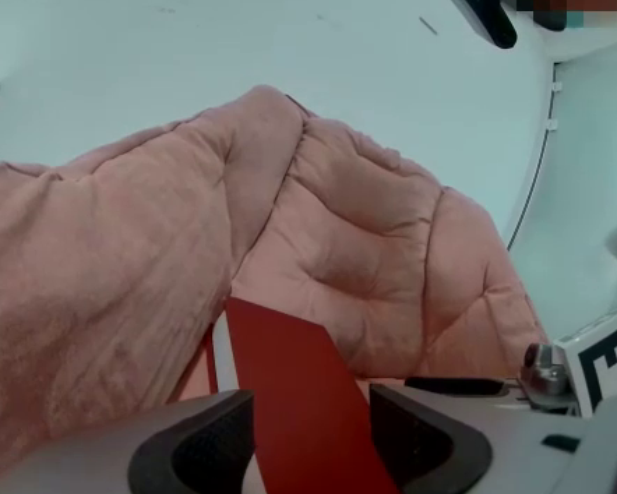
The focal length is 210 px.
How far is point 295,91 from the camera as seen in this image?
0.457 metres

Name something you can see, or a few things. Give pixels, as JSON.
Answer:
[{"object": "pink cushion", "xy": [69, 313]}, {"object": "book", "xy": [316, 463]}]

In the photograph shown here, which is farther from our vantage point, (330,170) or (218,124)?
(330,170)

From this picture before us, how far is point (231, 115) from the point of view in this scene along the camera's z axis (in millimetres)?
276

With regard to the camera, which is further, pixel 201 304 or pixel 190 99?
pixel 190 99

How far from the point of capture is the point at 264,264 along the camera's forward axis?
0.307 m

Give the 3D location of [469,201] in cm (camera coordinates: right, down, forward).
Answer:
(40.6, -12.7, 46.2)

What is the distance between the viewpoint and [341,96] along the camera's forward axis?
1.604 feet

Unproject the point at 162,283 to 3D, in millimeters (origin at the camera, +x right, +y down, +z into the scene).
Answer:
(-92, 21, 116)

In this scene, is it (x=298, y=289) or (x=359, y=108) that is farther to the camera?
(x=359, y=108)

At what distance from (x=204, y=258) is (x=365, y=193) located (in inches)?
13.01

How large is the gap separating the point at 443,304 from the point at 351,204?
0.260 meters

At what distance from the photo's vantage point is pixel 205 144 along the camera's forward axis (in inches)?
8.90

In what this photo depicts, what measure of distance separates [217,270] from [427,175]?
0.493m

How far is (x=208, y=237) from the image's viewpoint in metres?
0.181

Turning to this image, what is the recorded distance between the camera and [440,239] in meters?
0.419

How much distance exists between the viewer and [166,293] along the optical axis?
4.69 inches

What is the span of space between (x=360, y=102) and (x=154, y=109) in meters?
0.493
